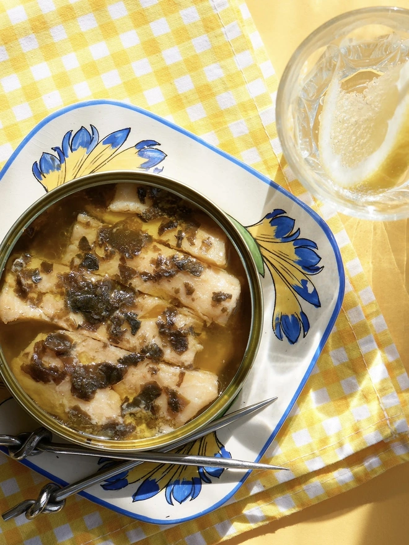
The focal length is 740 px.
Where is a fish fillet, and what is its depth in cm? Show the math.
Position in the image: (109, 386)
Edge pixels: (10, 365), (209, 402)
Span in the image = sqrt((209 - 10)**2 + (402 - 365)**2) = 202 px
Real span ~ 6.5 cm
Distance from the camera = focal length * real span / span in the image = 740 * 6.5 / 202 = 23.8 cm
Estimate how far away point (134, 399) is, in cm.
23.8
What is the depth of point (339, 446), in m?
0.26
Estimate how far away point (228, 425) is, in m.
0.25
